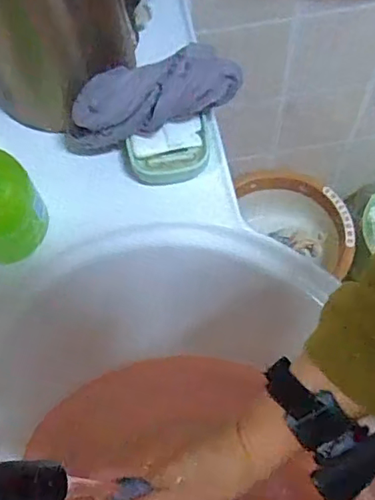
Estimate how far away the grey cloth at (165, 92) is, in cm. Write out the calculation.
Opposite edges: (65, 136), (241, 71)
Real size ≈ 18.3 cm
Size in pixels = √((241 - 65)² + (136 - 71)²) = 188 px
Focal length ≈ 530 px
Distance = focal length × real size / size in pixels = 530 × 18.3 / 188 = 51.6 cm
